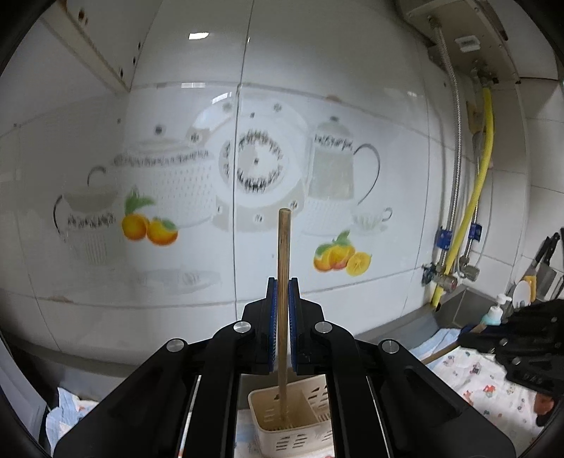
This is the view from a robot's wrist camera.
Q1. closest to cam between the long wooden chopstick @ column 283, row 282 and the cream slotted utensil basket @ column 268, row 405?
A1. The long wooden chopstick is closer.

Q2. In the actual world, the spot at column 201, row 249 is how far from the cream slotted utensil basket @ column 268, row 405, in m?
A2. Looks like 0.204 meters.

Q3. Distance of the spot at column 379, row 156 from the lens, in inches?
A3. The camera is 10.8 inches from the spot at column 379, row 156.

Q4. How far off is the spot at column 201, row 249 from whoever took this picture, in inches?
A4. The spot at column 201, row 249 sits about 8.7 inches away.

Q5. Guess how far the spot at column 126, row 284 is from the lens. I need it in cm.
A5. 19.7 centimeters from the camera.

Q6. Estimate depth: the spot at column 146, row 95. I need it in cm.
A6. Its depth is about 16.1 centimeters.

